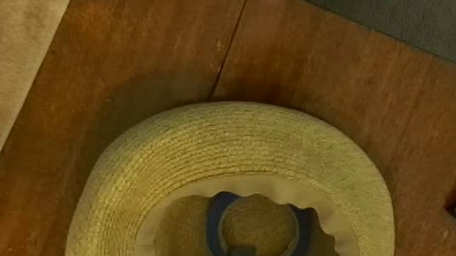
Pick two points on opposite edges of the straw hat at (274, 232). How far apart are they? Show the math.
True size ≈ 30.0 cm
Edges: (74, 217), (393, 241)
Size in pixels = √((393 − 74)² + (241 − 217)²) = 320 px
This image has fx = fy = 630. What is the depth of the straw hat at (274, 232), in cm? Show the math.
Depth = focal length × true size ÷ size in pixels = 630 × 30.0 ÷ 320 = 59.1 cm
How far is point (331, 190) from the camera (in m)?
0.569
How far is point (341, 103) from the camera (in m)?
0.646
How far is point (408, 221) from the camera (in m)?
0.679
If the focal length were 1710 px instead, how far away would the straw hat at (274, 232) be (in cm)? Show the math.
Depth = focal length × true size ÷ size in pixels = 1710 × 30.0 ÷ 320 = 160.3 cm
